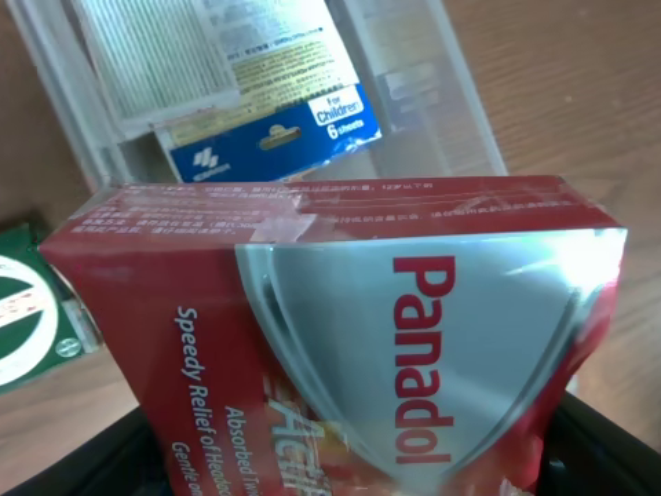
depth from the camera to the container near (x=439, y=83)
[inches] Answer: 10.8 inches from the camera.
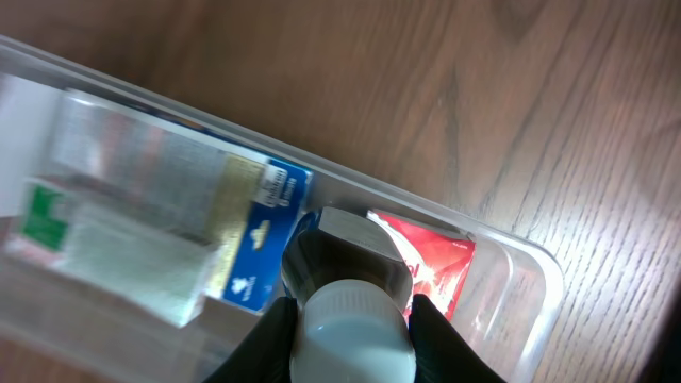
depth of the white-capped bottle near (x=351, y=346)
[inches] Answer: 2.9 inches from the camera.
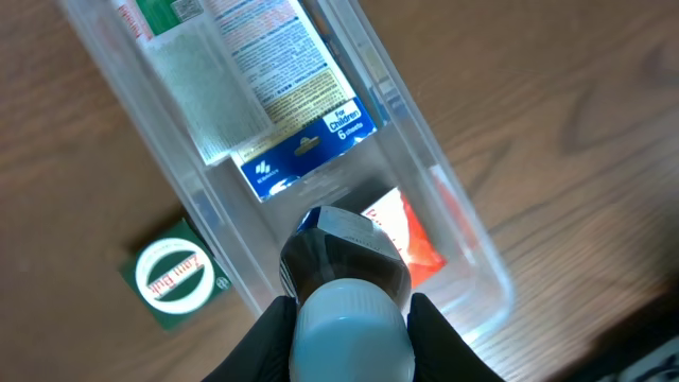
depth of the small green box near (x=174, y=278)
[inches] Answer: 10.0 inches from the camera.
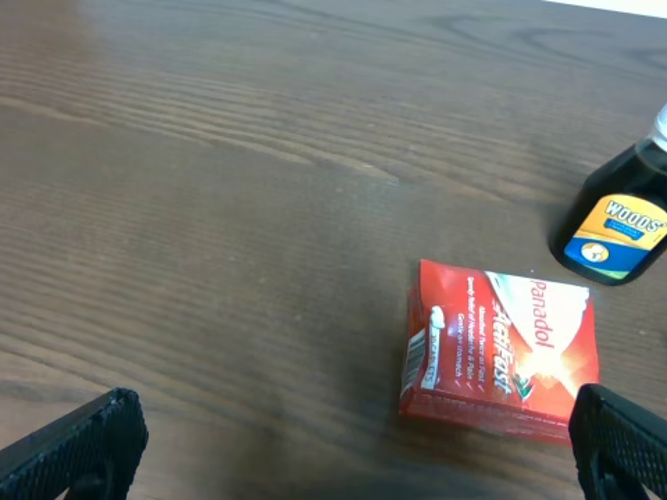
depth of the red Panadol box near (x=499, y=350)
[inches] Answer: 7.7 inches from the camera.
